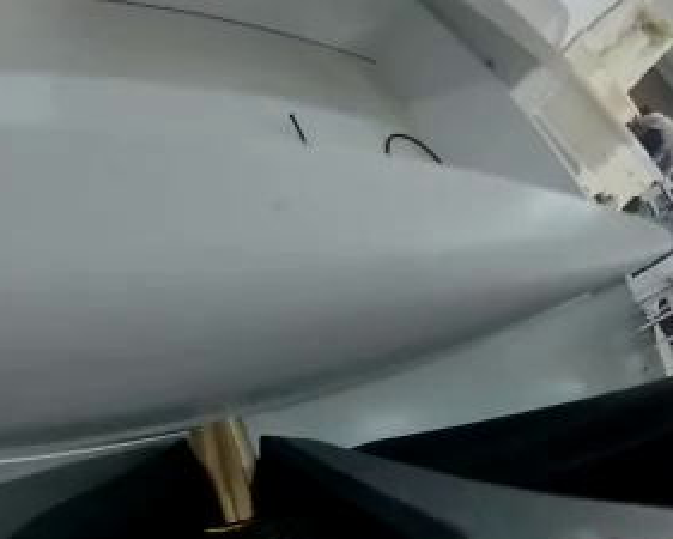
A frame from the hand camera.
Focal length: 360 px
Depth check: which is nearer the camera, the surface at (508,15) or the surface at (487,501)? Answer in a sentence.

Out of the surface at (508,15) and the surface at (487,501), closest to the camera is the surface at (487,501).

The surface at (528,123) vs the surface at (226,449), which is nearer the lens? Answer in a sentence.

Between the surface at (528,123) and the surface at (226,449), the one closer to the camera is the surface at (226,449).

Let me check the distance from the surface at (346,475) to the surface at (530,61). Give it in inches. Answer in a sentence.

From the surface at (346,475) to the surface at (530,61) it is 13.0 inches.

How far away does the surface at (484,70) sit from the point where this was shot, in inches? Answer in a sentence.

The z-distance from the camera to the surface at (484,70) is 11.4 inches.

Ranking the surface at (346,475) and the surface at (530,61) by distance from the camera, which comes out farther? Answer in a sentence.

When the surface at (346,475) and the surface at (530,61) are compared by camera distance, the farther is the surface at (530,61).

